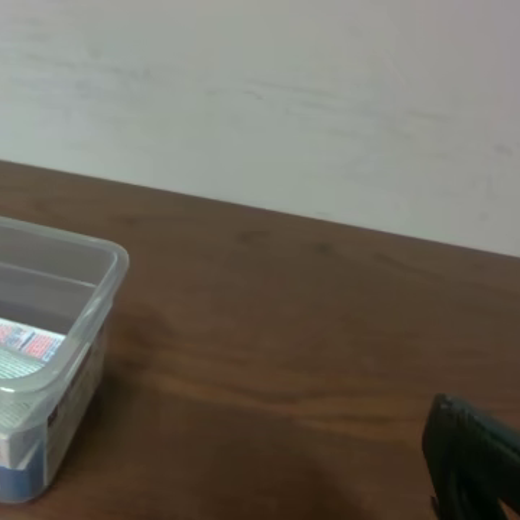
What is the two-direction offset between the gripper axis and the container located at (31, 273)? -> Left 10.9 cm; down 6.8 cm
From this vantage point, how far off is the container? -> 31.2 cm
